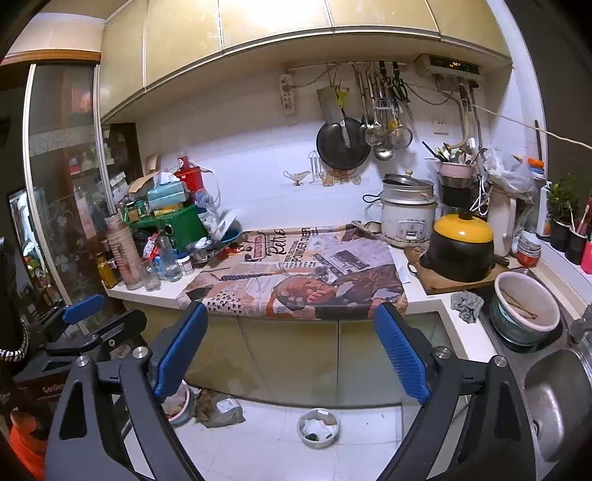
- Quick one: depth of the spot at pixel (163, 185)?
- Approximately 935 mm
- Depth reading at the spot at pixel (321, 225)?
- Approximately 1107 mm
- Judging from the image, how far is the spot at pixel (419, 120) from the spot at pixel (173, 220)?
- Approximately 1186 mm
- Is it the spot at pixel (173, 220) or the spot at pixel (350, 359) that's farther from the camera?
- The spot at pixel (173, 220)
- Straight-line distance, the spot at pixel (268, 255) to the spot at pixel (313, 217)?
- Approximately 308 mm
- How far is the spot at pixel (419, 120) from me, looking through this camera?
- Approximately 796 mm
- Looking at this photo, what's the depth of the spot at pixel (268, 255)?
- Approximately 957 mm
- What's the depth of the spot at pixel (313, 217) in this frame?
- Approximately 1100 mm
